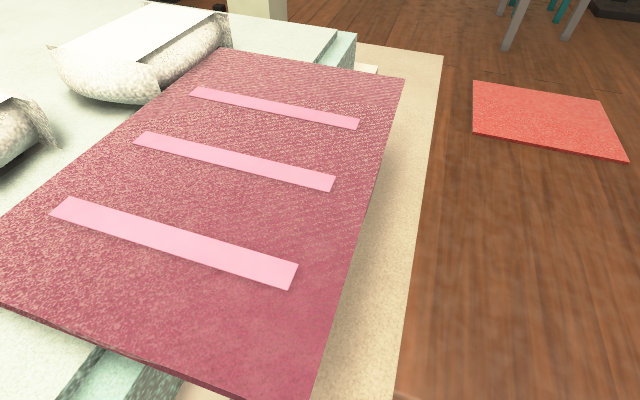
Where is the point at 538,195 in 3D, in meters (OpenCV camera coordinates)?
(0.721, -0.015, 1.082)

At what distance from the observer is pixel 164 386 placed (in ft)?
1.877

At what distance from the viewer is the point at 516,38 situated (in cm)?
198.9

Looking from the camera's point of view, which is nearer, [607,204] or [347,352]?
[347,352]

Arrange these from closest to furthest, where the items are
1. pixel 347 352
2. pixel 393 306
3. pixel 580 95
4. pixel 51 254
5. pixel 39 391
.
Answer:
pixel 39 391 < pixel 51 254 < pixel 347 352 < pixel 393 306 < pixel 580 95

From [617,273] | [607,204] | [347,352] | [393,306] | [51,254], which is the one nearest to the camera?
[51,254]

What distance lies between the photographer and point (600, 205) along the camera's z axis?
3.474 feet

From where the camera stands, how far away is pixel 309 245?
561 millimetres

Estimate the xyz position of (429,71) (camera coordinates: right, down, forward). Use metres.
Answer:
(0.551, -0.647, 1.652)

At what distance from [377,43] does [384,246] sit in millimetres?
1415

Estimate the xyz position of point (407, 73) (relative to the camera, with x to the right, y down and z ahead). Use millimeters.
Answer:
(435, -629, 1631)

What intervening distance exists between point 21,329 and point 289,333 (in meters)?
0.416

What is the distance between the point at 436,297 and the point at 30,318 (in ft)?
2.661

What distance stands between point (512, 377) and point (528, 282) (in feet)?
0.866

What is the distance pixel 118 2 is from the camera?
149.9 centimetres

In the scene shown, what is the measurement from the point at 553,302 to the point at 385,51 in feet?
4.811

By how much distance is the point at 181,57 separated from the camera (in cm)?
94.0

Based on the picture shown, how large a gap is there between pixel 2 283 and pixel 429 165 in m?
1.129

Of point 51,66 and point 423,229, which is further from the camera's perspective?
point 51,66

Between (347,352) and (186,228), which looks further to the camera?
(347,352)

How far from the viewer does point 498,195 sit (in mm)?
1077

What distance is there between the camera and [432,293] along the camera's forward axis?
0.833 m

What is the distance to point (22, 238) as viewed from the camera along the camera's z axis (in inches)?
21.82
